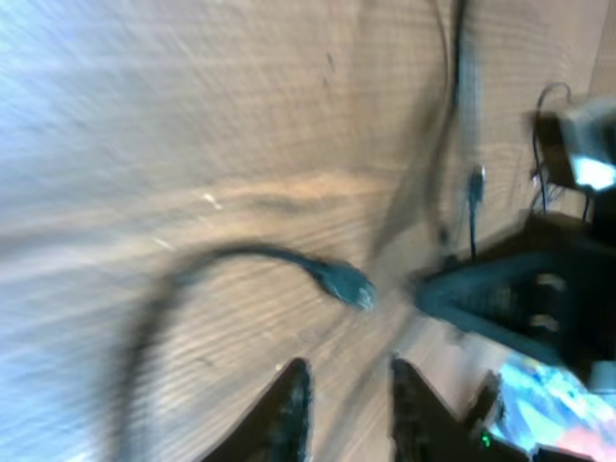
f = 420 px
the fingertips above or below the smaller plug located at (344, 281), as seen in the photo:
below
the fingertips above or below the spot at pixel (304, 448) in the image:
above
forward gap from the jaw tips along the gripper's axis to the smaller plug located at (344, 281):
9.8 cm
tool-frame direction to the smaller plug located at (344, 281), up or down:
down
